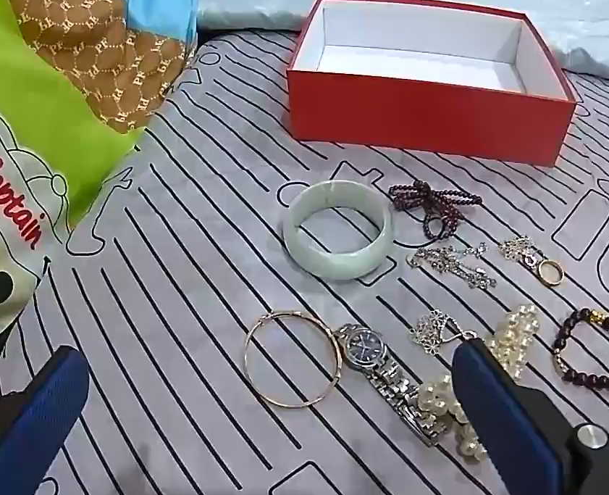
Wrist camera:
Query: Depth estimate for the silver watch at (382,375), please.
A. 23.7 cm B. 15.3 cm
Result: A.
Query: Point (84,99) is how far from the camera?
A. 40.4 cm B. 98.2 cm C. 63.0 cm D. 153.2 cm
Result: A.
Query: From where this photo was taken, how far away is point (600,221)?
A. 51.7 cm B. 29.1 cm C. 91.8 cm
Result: B.
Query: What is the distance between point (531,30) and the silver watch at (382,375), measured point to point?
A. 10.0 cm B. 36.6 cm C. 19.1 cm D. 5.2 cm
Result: B.
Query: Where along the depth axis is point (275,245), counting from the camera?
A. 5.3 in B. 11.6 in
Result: B.
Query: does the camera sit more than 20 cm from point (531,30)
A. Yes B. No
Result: A.
